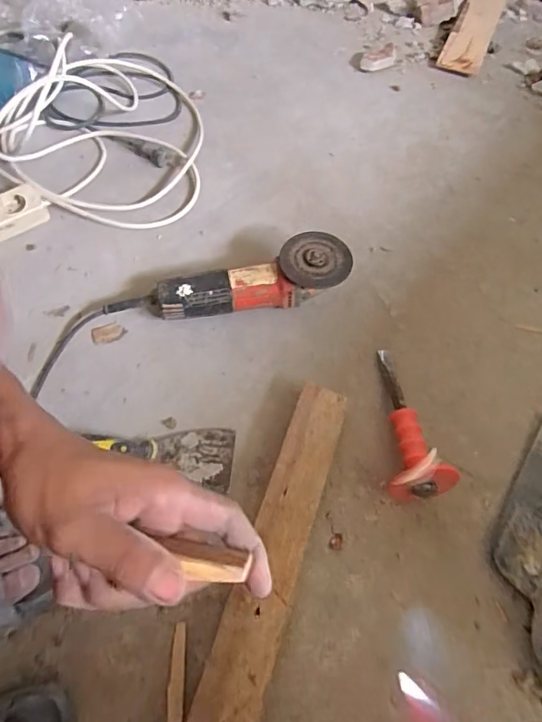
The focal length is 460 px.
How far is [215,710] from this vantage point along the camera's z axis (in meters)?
0.455

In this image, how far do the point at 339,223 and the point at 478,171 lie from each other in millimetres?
319

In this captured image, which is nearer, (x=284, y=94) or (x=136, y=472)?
(x=136, y=472)

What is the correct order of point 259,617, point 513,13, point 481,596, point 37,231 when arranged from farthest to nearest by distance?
point 513,13, point 37,231, point 481,596, point 259,617

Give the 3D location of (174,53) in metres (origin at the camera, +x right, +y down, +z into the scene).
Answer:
(-0.219, -0.697, 0.954)

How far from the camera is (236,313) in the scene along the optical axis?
0.665m

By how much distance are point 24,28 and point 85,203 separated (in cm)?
42.7

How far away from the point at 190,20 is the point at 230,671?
127.7 centimetres

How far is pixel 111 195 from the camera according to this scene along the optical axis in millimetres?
760

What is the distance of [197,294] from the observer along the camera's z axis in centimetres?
61.7

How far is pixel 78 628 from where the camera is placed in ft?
1.648

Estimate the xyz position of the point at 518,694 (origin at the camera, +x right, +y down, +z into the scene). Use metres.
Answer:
(0.239, 0.312, 0.498)

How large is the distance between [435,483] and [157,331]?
399 mm

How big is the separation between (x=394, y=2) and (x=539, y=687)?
1.446 meters

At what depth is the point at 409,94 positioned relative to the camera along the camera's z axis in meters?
0.951

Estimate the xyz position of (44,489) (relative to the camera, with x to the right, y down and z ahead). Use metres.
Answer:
(-0.114, 0.061, 0.251)

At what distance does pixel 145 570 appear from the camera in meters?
0.238

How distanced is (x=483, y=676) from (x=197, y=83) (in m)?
1.072

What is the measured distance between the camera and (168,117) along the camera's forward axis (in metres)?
0.876

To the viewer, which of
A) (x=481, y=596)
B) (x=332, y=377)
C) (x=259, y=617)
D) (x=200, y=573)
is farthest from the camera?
(x=332, y=377)

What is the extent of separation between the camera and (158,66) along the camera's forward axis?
36.49 inches

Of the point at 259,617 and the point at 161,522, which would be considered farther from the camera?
the point at 259,617

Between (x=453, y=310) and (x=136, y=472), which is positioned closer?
(x=136, y=472)
